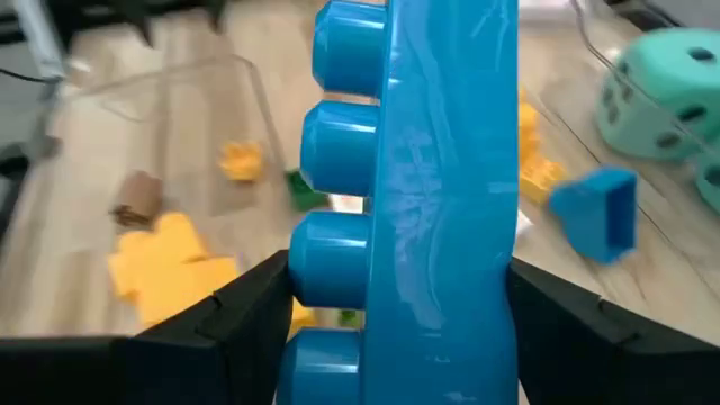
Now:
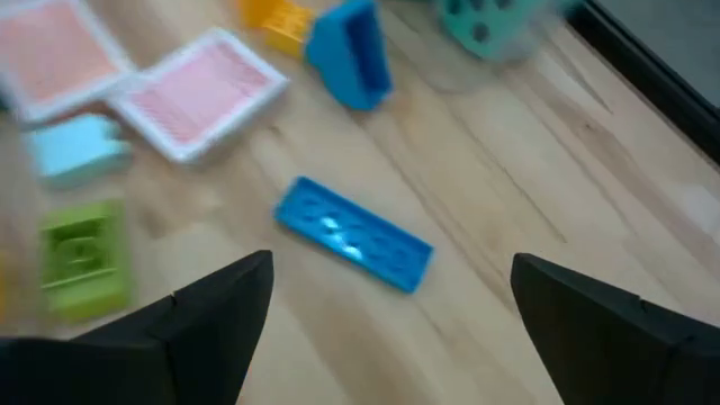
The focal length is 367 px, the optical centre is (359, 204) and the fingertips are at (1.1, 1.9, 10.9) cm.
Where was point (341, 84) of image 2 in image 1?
[584, 238]
